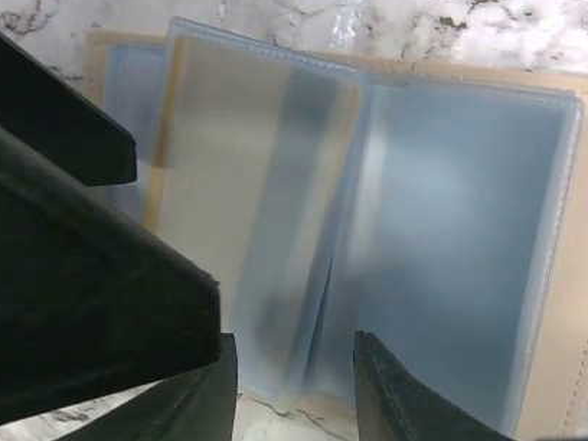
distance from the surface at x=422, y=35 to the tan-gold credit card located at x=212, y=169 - 6.6 centimetres
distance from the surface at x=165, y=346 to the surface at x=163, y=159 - 10.3 centimetres
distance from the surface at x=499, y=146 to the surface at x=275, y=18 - 6.9 centimetres
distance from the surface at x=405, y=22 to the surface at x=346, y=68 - 1.9 centimetres
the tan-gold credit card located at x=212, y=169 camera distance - 16.1 centimetres
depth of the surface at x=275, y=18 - 15.9 centimetres
